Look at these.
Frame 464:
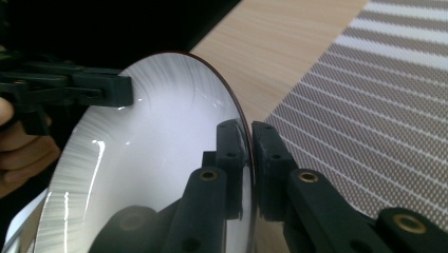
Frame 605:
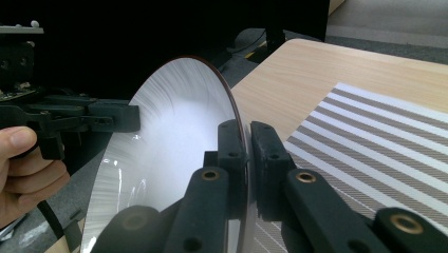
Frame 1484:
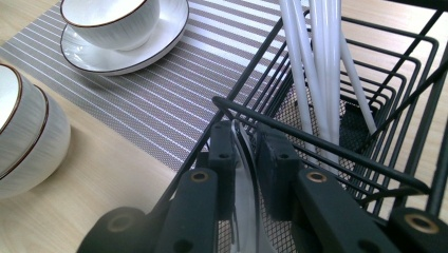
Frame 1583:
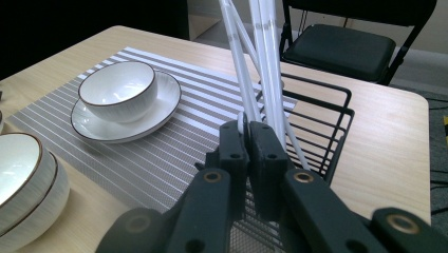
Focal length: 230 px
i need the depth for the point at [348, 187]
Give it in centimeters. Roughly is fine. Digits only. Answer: 28
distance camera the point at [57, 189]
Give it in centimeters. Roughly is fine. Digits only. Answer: 24
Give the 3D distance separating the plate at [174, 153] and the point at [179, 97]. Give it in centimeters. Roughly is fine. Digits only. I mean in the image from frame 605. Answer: 4
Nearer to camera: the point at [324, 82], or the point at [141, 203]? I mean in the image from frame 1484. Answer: point at [324, 82]
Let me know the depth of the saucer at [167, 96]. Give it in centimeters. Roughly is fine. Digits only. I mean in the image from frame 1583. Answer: 42
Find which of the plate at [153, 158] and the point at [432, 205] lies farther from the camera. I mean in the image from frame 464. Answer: plate at [153, 158]
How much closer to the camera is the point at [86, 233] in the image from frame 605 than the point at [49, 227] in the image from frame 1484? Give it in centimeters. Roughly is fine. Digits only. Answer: 4
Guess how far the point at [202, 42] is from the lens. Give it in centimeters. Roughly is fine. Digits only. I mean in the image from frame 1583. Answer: 201
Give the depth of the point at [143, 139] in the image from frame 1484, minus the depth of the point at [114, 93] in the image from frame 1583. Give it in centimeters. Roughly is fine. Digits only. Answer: -12
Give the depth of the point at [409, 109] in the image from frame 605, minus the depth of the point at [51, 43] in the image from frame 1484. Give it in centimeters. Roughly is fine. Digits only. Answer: -7
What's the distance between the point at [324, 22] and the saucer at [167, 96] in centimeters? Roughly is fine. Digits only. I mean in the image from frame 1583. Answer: 131
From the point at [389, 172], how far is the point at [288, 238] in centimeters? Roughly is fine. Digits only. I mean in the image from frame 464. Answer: 10
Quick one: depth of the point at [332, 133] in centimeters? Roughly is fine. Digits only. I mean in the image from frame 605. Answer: 31
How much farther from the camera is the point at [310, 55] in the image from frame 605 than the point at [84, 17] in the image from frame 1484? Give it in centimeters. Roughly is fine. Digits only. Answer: 15
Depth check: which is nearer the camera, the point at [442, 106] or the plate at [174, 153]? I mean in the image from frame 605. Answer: plate at [174, 153]
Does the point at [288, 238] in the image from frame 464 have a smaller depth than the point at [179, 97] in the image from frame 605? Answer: yes
